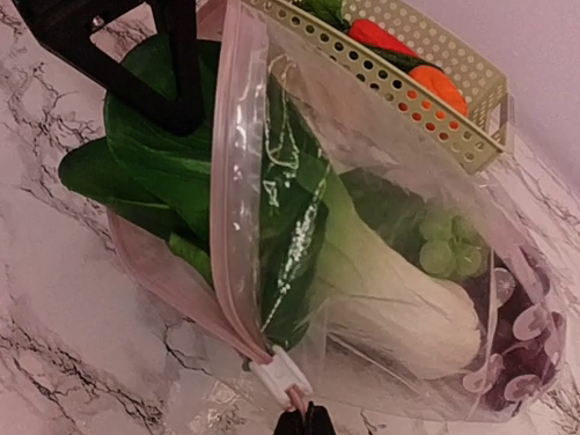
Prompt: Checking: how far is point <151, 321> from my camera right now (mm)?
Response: 211 mm

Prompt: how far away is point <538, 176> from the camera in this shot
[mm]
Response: 487 mm

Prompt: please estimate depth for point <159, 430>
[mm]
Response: 179 mm

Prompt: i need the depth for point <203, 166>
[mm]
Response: 152 mm

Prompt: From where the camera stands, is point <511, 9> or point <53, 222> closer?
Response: point <53, 222>

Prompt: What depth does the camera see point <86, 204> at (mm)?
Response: 235 mm

